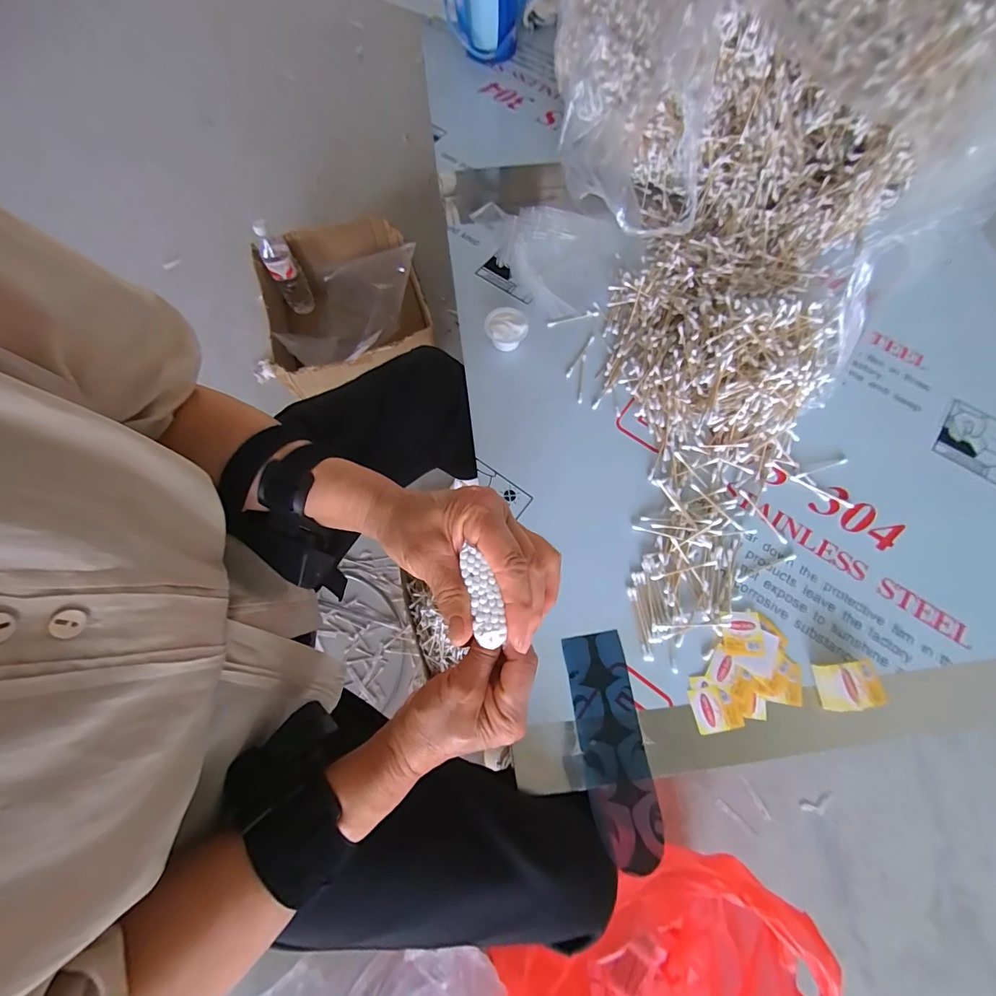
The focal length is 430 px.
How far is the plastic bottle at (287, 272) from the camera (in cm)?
105.7
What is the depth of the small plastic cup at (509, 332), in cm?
55.6
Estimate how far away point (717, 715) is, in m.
0.416
